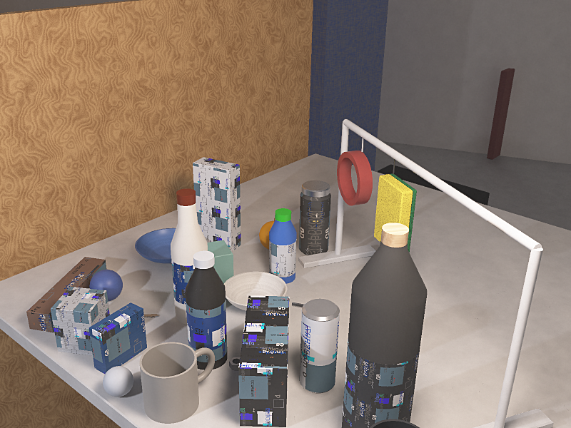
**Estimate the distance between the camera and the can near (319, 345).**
about 86.9cm

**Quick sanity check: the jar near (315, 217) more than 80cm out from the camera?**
yes

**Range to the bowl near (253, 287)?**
about 115.1cm

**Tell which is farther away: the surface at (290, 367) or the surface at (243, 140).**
the surface at (243, 140)

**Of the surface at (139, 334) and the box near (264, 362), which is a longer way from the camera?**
the surface at (139, 334)

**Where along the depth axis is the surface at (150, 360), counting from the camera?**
about 87.8cm

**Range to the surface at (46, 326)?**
about 102.8cm

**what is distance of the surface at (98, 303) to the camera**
about 97.3cm

